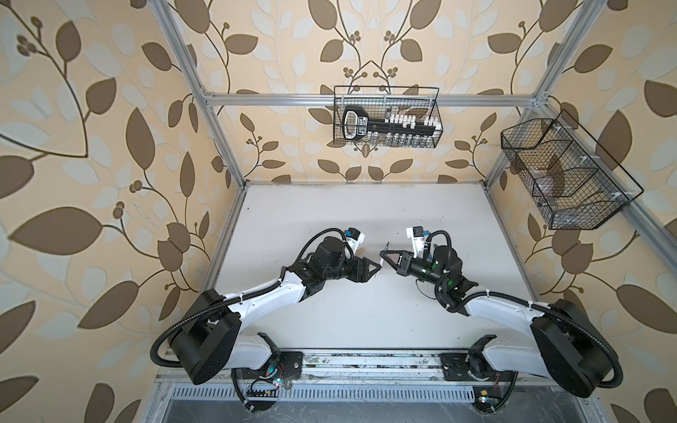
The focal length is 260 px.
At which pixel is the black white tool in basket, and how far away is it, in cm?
(356, 123), 84.6 cm
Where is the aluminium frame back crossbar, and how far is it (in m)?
(206, 98), 0.923 m
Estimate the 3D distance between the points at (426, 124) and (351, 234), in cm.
43.4
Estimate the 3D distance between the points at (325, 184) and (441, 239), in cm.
56.5
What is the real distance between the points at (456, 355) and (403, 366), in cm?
16.7
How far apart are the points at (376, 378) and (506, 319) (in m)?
0.42
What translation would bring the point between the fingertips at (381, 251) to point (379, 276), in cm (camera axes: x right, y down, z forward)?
-0.7, 7.5, -0.4
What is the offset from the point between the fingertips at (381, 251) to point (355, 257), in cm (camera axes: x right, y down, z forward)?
-8.0, 0.7, -5.9
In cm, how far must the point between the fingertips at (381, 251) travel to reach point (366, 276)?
10.9
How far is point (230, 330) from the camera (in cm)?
41.8
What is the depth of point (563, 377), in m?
0.44
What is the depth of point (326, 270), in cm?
67.7
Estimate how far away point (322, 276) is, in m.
0.65
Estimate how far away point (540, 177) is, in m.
0.70
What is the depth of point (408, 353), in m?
0.78
